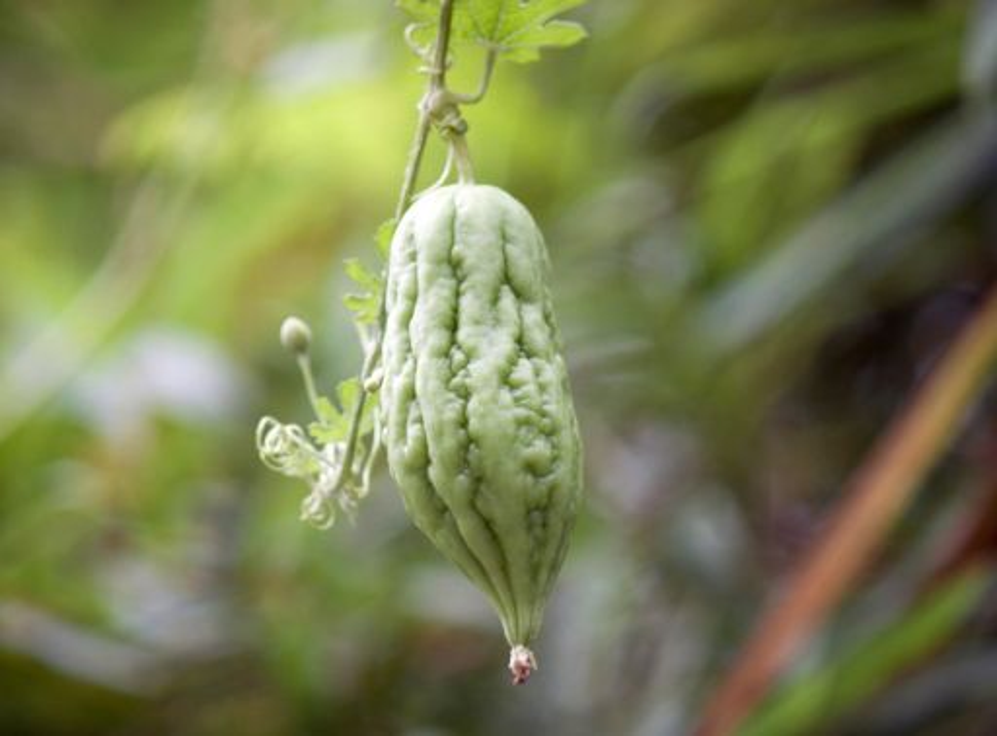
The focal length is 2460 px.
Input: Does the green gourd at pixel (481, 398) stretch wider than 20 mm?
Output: Yes
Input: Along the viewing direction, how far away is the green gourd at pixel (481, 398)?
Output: 58.2 cm.
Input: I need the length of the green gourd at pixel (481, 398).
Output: I'd guess 12.0 cm.
